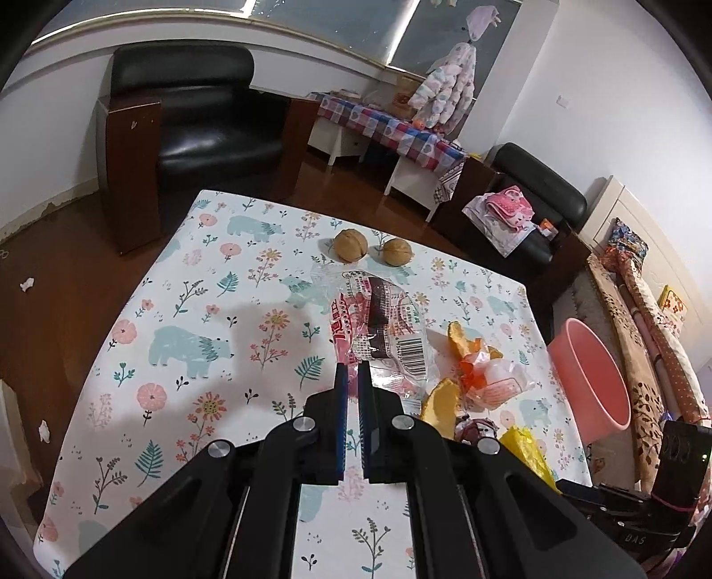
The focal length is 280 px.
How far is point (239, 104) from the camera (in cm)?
100.1
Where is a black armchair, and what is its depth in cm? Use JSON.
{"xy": [181, 121], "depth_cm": 84.6}
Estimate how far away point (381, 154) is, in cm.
209.0
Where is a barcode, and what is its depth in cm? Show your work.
Position in the image: (411, 354)
Edge pixels: (408, 339), (414, 377)
Apparent size = sqrt((414 - 408)^2 + (377 - 339)^2) = 38 px
Real size ≈ 2.3 cm
Depth = focal length * real size / apparent size = 280 * 2.3 / 38 = 16.9 cm
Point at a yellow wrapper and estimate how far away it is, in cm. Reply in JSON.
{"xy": [517, 439], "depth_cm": 17.8}
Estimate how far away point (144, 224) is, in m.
0.732
